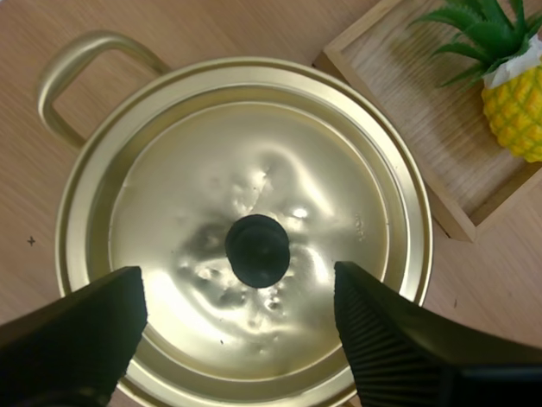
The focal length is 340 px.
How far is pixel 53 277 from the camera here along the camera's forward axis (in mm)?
212

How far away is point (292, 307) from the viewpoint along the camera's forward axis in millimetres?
154

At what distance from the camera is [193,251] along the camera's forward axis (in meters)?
0.148

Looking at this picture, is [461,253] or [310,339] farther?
[461,253]

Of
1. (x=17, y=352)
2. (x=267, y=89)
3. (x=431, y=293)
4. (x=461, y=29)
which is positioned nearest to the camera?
(x=17, y=352)

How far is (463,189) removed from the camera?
23.2cm

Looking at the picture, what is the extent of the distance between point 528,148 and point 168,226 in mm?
210

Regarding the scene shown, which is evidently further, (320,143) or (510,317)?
(510,317)

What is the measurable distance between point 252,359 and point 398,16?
0.741 feet

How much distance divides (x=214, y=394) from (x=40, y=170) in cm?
16.7

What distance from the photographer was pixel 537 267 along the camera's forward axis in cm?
25.0

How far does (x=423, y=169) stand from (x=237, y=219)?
0.432 feet

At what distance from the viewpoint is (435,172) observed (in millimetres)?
228

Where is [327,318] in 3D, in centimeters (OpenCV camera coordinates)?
(2.7, 5.5, 15.9)

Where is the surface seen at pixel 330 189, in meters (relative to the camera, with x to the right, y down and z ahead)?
(0.027, -0.006, 0.155)

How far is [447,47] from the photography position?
7.65 inches

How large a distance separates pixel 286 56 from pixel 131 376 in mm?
201

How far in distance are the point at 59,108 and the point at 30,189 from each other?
5.3cm

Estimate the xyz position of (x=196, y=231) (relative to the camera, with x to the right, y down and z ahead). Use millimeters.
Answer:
(-33, 12, 148)

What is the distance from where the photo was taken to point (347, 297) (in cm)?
10.6

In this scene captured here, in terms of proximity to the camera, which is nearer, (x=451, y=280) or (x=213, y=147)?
(x=213, y=147)

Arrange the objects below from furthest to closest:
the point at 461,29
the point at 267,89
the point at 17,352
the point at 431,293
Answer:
the point at 431,293 → the point at 461,29 → the point at 267,89 → the point at 17,352

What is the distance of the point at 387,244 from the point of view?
0.533ft
